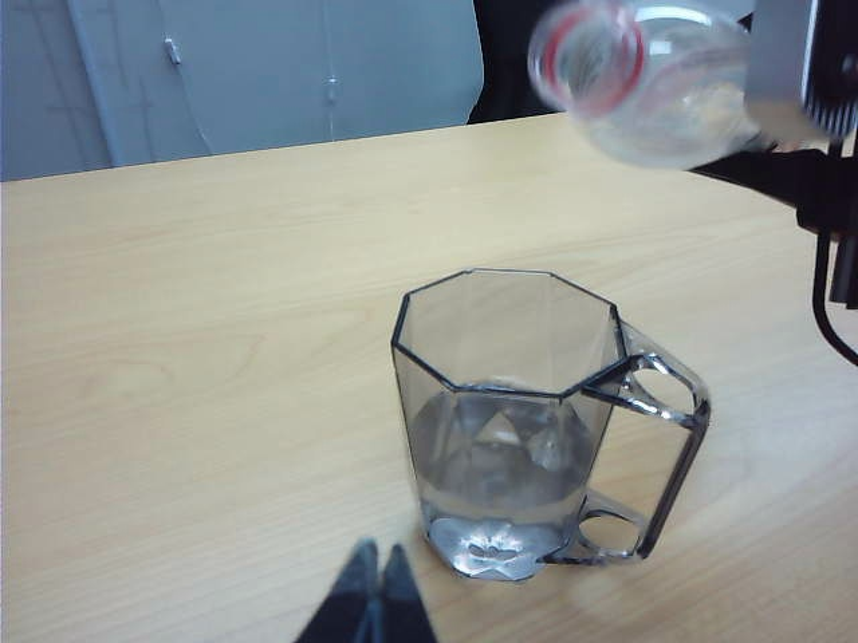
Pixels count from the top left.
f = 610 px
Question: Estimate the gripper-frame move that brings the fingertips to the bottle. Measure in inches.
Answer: Right: 2.9 in, up: 2.2 in and forward: 5.5 in

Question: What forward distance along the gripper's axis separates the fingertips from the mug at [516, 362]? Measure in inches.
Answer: 5.9 in

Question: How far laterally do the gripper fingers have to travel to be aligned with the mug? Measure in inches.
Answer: Right: 1.6 in

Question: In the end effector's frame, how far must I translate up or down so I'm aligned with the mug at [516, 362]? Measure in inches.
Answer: Down: 2.3 in

